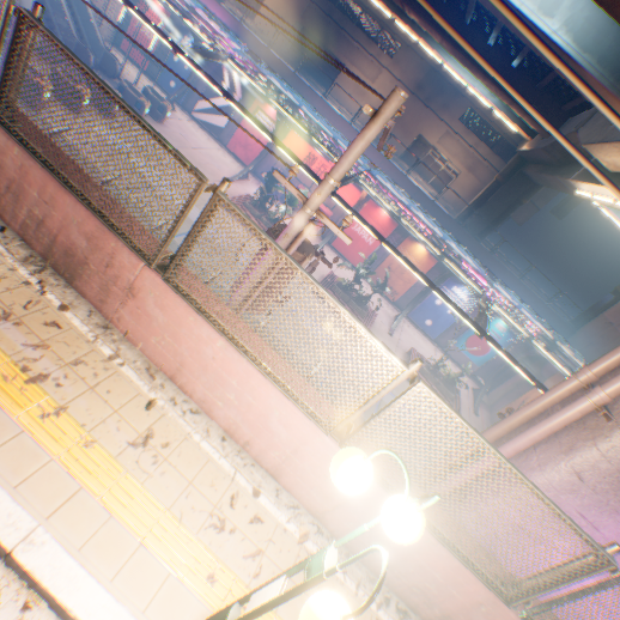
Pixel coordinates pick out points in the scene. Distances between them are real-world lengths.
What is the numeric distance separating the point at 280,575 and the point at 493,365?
27.4m

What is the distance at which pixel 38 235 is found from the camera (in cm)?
447

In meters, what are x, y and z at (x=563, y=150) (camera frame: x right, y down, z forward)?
(12.66, -8.01, 18.27)

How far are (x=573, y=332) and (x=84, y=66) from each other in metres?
28.4

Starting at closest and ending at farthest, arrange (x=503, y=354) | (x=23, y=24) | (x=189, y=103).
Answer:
(x=23, y=24)
(x=503, y=354)
(x=189, y=103)

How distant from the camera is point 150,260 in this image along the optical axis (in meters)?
4.04

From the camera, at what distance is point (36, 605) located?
9.71 ft

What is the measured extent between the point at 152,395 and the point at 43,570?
1.70 metres

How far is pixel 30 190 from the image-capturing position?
4270 mm

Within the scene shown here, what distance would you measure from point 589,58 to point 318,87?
36.2 meters

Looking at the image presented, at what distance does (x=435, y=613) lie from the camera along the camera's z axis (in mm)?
4492

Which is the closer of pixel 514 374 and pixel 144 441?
pixel 144 441

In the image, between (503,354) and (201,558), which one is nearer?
(201,558)

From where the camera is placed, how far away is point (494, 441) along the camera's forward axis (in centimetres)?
664

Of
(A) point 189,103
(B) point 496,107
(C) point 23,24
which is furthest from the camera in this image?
(A) point 189,103

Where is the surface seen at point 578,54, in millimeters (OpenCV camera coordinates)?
(7814, -7434, 10432)

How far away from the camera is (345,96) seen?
139 feet

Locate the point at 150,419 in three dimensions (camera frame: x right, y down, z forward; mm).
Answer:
(-1673, 1136, 4166)

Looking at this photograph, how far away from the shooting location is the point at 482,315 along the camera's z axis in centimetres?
1341

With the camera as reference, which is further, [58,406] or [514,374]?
[514,374]

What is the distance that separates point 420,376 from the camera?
70.5ft

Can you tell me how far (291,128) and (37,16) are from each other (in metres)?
23.6

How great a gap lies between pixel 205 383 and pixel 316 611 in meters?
2.81
